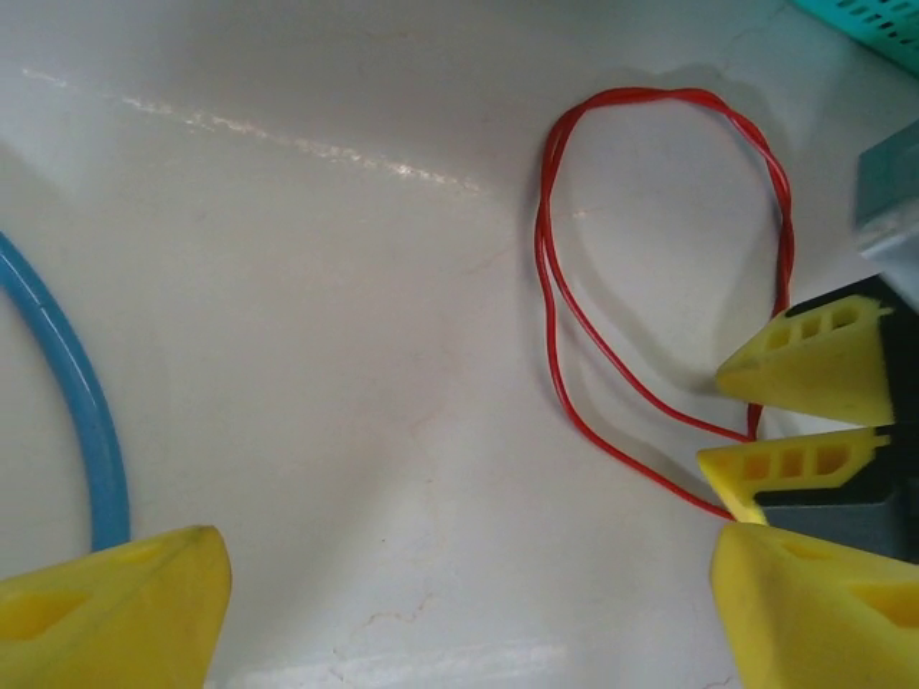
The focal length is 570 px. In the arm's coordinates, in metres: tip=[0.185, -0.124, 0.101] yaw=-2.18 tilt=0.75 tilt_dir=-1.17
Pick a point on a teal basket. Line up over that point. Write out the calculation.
Teal basket: at (885, 25)
Going straight down, the gripper lands at: (341, 504)
Offset right in the image: about 0.281 m
Offset up in the image: about 0.235 m
Image right, in the arm's axes = (cos(yaw), sin(yaw)) = (cos(-2.18), sin(-2.18)) = (-0.572, -0.820)
Image up, in the arm's axes = (-sin(yaw), cos(yaw)) = (0.820, -0.572)
Move = offset right * image right + offset up * image up = 0.281 * (-0.572, -0.820) + 0.235 * (0.820, -0.572) = (0.032, -0.365) m
Target = tip + move = (0.185, -0.124) + (0.032, -0.365) = (0.217, -0.489) m
Length of the move = sqrt(0.032^2 + (-0.365)^2) = 0.366 m
Lined up before moving (within 0.02 m)? 0.366 >= 0.02, so no
